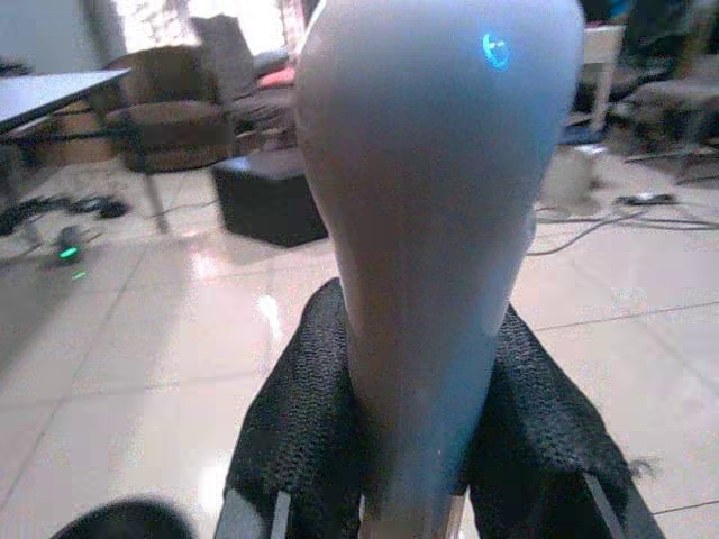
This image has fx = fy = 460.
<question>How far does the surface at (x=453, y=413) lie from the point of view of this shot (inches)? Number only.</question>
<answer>2.4</answer>
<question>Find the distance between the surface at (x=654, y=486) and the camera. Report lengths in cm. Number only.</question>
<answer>85.0</answer>
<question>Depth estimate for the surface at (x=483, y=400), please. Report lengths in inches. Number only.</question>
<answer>2.5</answer>
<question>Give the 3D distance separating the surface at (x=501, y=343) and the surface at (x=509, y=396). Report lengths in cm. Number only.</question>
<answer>0.8</answer>
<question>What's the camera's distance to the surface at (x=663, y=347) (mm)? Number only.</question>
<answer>1129</answer>
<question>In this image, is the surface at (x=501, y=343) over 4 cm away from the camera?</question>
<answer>Yes</answer>
